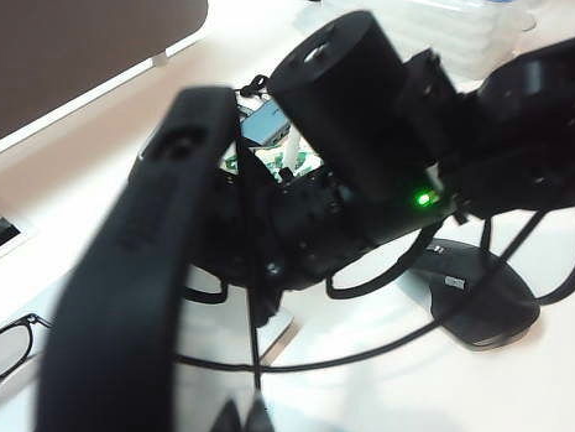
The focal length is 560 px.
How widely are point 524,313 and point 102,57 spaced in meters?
0.581

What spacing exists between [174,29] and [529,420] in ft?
2.150

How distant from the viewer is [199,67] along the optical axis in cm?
81.3

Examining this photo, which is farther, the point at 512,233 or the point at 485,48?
the point at 485,48

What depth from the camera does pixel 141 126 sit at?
719 millimetres

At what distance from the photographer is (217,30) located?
88.9 cm

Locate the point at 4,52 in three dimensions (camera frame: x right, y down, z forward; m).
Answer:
(-0.317, -0.183, 0.620)

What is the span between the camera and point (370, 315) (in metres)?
0.510

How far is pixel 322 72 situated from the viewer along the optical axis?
23.7 cm

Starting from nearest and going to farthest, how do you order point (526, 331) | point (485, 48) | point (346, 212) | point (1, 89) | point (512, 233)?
point (346, 212)
point (526, 331)
point (512, 233)
point (1, 89)
point (485, 48)

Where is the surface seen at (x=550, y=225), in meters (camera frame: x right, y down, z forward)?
(0.265, 0.010, 0.574)

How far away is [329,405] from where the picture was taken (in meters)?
0.453

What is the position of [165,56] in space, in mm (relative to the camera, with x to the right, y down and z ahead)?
(-179, -234, 813)

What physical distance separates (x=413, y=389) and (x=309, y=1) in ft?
2.289

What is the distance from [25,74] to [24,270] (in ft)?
0.796

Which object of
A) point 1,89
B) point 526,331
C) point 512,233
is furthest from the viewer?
point 1,89

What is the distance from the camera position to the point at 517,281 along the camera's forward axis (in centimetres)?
48.7

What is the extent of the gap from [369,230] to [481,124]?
0.257ft

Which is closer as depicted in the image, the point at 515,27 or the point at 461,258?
the point at 461,258

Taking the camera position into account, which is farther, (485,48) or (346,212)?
(485,48)

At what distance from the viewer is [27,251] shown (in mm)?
577

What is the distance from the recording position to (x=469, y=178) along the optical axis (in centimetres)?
26.8

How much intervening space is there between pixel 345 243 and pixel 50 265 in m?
0.375
